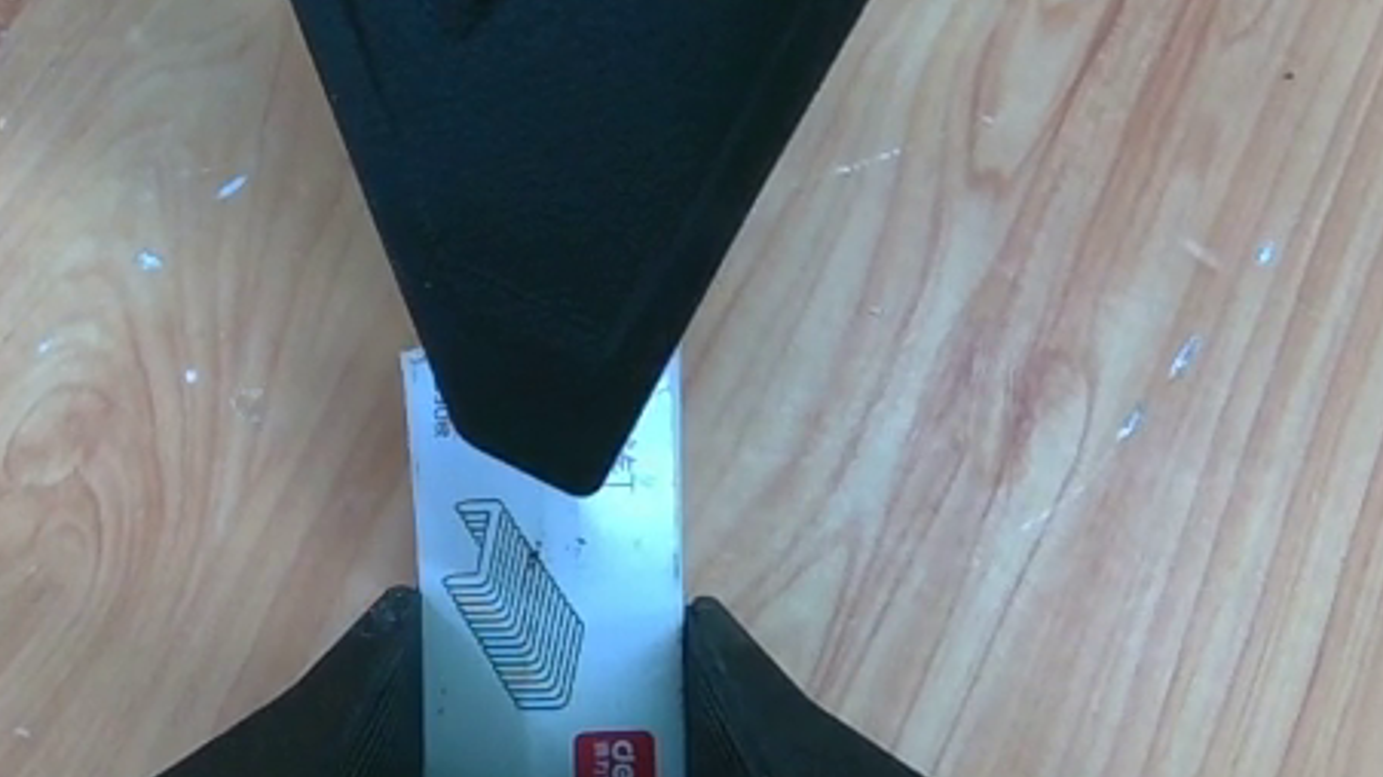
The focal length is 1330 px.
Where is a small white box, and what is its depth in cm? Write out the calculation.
Position in the image: (573, 582)
Endpoints: (421, 625), (681, 622)
Size in the image = √((681 - 421)² + (625 - 622)²) = 260 px
Real size ≈ 2.7 cm
Distance = focal length × real size / size in the image = 1330 × 2.7 / 260 = 13.8 cm
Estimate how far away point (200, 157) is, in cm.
16.9
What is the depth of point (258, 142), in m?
0.169
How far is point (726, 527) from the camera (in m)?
0.159
